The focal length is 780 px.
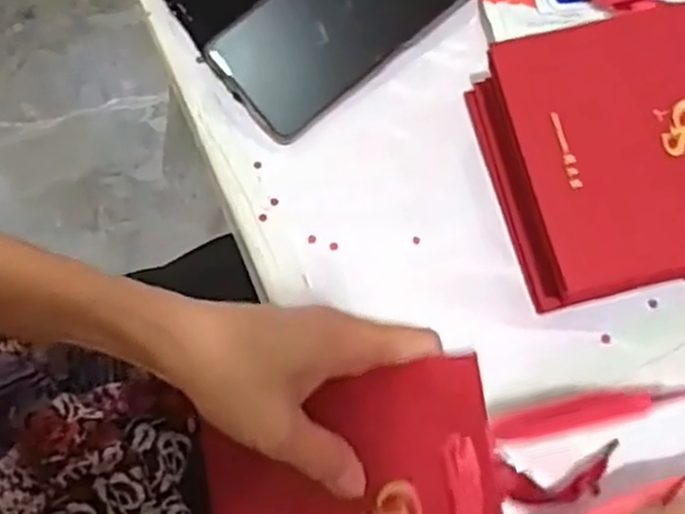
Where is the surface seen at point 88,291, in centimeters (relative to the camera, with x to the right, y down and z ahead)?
(-11.1, 1.3, 34.6)

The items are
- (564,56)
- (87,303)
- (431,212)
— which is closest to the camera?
(87,303)

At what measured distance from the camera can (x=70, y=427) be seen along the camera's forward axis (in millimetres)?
467

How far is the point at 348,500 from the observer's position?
389 mm

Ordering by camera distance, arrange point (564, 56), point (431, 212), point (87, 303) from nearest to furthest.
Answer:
point (87, 303)
point (564, 56)
point (431, 212)

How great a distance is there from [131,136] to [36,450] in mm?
969

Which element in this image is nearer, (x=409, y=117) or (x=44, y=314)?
(x=44, y=314)

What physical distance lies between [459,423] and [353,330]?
63 mm

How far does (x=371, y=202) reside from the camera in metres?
0.47

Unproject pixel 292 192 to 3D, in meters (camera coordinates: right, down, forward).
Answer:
(-0.031, -0.040, 0.470)

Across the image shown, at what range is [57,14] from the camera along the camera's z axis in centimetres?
143.9

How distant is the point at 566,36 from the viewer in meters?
0.42

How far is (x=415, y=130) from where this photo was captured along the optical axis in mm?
480

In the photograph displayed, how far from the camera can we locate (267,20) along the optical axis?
0.47m

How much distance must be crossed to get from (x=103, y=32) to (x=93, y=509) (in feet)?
3.76

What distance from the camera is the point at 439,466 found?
1.217ft

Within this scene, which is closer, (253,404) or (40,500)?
(253,404)

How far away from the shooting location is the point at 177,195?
1336 millimetres

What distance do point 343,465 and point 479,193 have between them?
185 millimetres

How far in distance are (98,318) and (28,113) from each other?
1.15 metres

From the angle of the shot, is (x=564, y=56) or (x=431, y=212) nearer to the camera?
(x=564, y=56)

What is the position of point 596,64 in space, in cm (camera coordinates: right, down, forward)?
(13.7, -10.5, 41.4)

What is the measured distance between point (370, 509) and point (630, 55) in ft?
0.88
